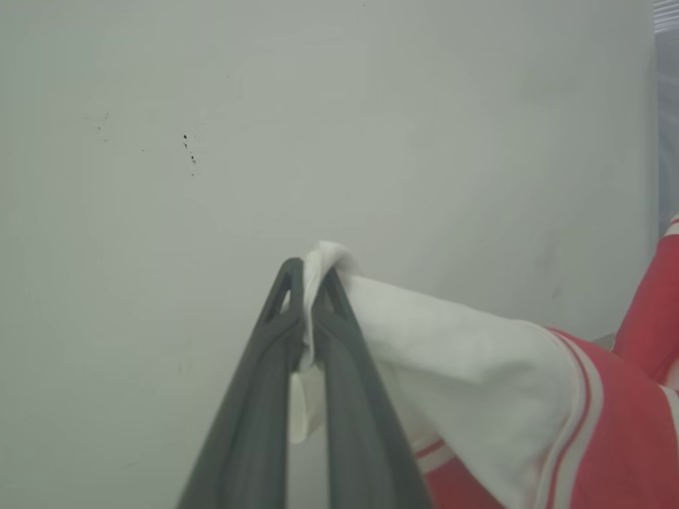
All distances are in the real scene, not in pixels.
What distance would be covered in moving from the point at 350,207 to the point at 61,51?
1.251ft

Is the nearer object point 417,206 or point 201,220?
point 201,220

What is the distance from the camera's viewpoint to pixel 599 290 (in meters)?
0.793

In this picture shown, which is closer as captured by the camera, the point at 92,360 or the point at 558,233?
the point at 92,360

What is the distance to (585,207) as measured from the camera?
2.380 ft

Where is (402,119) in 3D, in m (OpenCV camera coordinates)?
(0.092, -0.201, 0.512)

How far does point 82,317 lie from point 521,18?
79.5 centimetres

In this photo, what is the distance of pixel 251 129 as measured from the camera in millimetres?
424

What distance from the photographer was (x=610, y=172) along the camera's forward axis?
745 mm

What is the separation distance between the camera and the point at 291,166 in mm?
454

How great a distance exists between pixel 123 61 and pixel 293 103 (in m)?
0.198

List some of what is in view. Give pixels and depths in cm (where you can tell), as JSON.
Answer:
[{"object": "garment", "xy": [468, 353]}, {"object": "plain pale wall", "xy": [151, 176], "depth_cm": 38.5}]

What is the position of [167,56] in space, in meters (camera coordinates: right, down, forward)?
(-0.196, -0.226, 0.369)

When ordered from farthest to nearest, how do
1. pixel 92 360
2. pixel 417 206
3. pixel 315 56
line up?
1. pixel 417 206
2. pixel 315 56
3. pixel 92 360

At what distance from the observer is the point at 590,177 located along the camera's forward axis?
71.8cm

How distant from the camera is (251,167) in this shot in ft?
1.420

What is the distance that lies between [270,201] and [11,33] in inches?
12.62

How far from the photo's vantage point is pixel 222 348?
0.453 m
